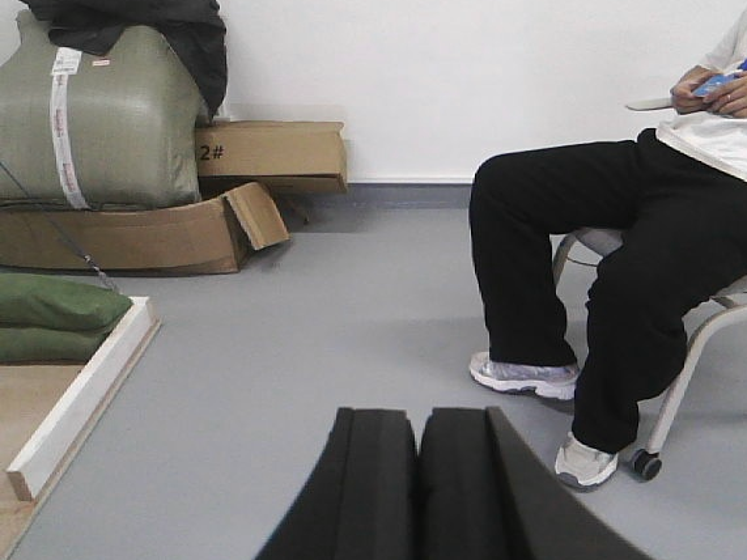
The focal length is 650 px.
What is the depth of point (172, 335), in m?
1.780
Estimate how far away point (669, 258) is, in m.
1.053
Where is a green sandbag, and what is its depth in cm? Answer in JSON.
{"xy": [42, 301], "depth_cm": 158.1}
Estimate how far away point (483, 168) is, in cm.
143.3
